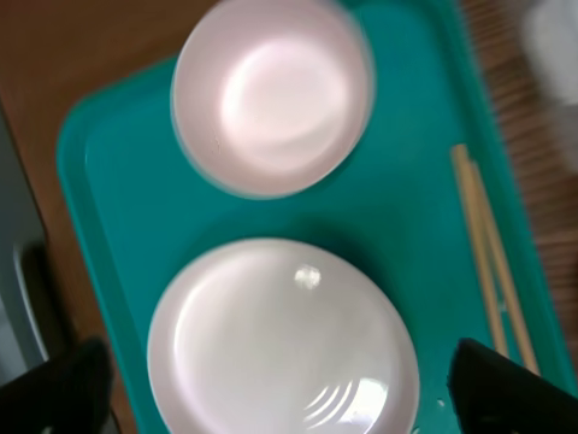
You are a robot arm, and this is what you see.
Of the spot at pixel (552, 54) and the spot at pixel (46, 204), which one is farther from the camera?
Looks like the spot at pixel (46, 204).
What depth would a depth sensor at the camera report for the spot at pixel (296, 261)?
271 millimetres, roughly.
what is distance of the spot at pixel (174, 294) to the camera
The camera is 295 millimetres from the spot at pixel (174, 294).
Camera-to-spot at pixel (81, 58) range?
Maybe 308 millimetres.
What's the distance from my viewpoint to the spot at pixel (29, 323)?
Roughly 284 millimetres from the viewpoint.
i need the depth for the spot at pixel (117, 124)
302 millimetres from the camera.
